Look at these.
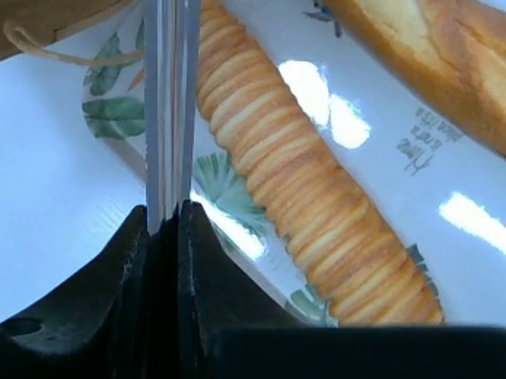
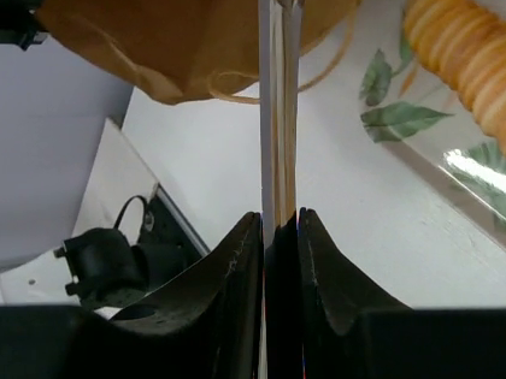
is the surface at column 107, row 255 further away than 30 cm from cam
yes
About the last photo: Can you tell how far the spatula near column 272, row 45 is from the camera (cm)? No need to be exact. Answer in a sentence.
I'd say 14 cm.
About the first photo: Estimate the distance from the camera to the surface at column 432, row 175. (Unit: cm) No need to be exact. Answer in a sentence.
The surface at column 432, row 175 sits about 38 cm away.
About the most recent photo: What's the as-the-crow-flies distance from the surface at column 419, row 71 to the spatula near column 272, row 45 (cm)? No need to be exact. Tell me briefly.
Looks like 27 cm.
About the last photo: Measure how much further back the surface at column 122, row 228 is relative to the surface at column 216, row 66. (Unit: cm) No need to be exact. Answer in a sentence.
The surface at column 122, row 228 sits 41 cm further back.
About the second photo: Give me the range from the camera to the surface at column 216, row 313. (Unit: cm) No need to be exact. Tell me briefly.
Roughly 8 cm from the viewpoint.
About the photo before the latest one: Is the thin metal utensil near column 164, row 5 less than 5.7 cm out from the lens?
no
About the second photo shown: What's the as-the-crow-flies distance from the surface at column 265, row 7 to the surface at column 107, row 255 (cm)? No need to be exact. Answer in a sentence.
The distance is about 45 cm.
